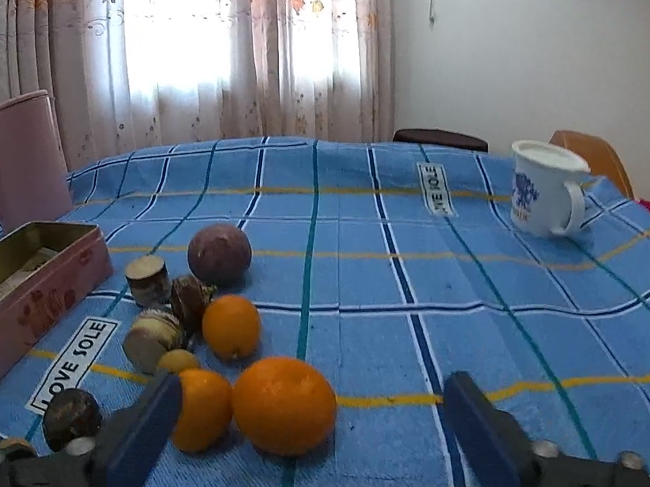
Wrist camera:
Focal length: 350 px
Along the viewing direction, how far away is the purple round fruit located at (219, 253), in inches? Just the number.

9.8

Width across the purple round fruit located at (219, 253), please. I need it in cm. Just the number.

4.8

